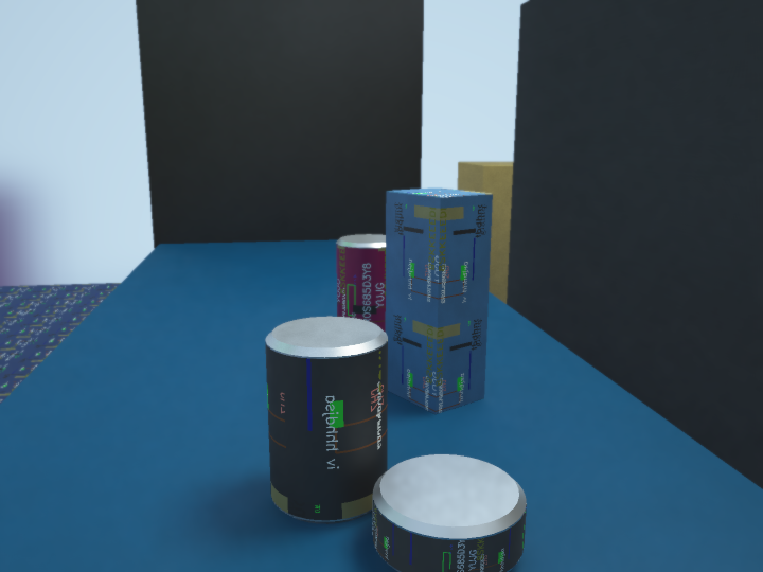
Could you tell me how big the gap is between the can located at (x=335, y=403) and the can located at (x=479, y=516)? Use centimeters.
0.8 centimetres
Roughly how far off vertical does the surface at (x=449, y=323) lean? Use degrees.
0°
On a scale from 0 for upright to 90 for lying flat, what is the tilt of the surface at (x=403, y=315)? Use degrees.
0°
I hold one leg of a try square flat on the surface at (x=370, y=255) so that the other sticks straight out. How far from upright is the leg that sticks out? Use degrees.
90°
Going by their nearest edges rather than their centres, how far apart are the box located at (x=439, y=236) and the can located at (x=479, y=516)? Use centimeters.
13.3 centimetres
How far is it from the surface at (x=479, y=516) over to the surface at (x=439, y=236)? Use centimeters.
23.5 centimetres
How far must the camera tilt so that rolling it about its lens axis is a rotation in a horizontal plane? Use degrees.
77°
